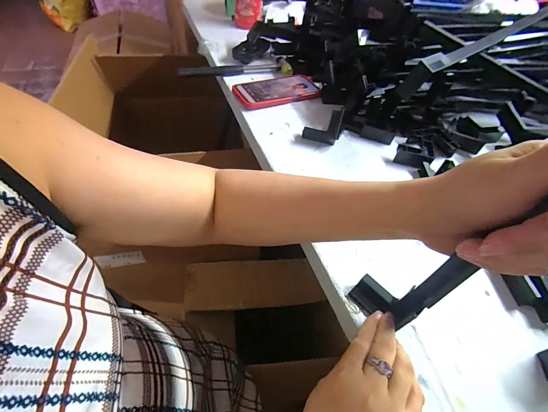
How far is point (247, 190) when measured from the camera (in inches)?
11.36

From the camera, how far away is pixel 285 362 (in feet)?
1.96

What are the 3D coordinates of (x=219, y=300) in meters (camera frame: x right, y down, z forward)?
(-0.132, 0.228, 0.683)

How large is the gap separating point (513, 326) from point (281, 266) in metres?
0.52

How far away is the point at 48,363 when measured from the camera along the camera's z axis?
187mm

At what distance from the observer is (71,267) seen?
0.705ft

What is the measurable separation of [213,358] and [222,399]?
0.06 metres

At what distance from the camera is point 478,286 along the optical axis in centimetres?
31.5

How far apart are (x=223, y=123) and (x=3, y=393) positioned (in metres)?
1.10

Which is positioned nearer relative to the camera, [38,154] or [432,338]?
[38,154]

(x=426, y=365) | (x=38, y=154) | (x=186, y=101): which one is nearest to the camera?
(x=38, y=154)

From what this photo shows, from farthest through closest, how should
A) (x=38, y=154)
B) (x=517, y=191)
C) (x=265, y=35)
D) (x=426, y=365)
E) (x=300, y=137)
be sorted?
(x=265, y=35) → (x=300, y=137) → (x=426, y=365) → (x=38, y=154) → (x=517, y=191)

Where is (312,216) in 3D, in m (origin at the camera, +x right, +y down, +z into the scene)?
(0.034, 0.009, 0.248)

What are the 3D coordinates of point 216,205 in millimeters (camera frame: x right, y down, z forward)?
(-61, 0, 303)

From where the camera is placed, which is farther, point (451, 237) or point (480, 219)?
point (451, 237)

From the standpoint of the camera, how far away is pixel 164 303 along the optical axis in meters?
0.64

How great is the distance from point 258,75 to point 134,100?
70.9 centimetres

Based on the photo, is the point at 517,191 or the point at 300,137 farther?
the point at 300,137

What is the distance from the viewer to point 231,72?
1.945ft

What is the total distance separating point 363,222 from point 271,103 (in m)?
0.37

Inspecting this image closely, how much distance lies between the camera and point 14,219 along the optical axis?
16.9 centimetres

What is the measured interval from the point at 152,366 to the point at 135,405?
42 mm

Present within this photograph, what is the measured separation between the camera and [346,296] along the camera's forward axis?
0.30m
